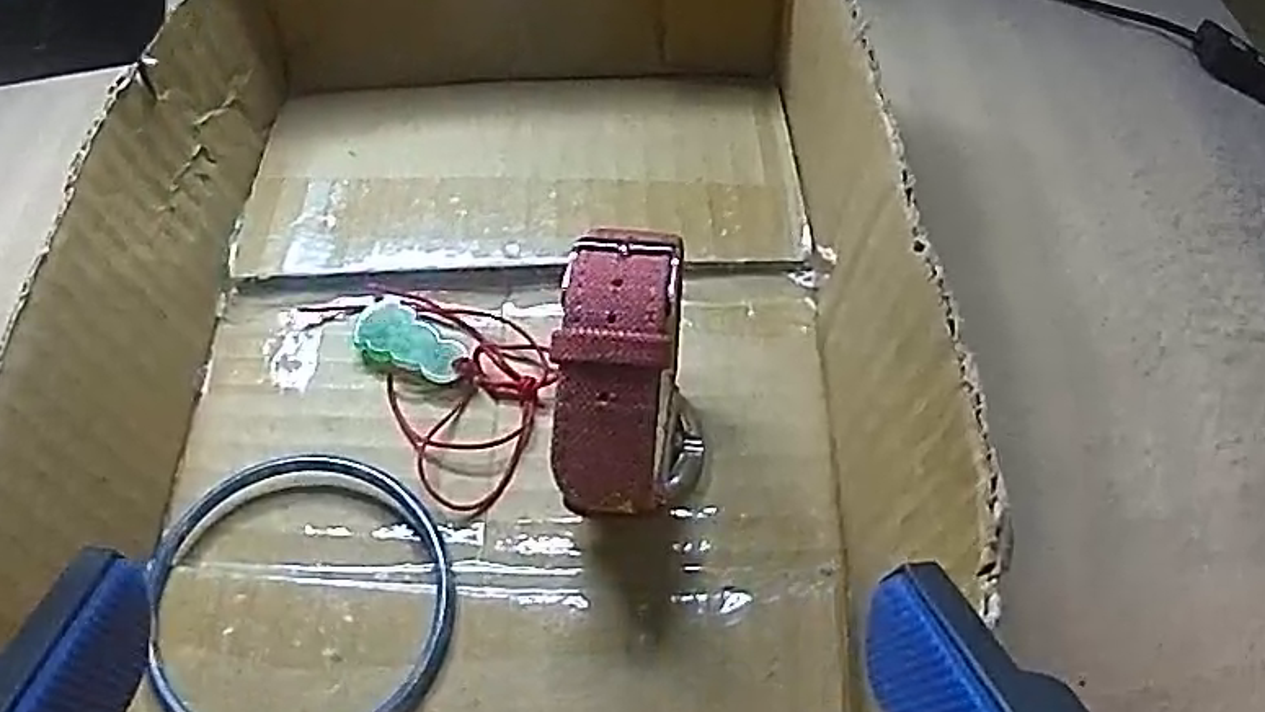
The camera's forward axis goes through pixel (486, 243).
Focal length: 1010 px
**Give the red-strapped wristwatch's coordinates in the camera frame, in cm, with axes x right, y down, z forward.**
(2.2, -0.1, 18.1)

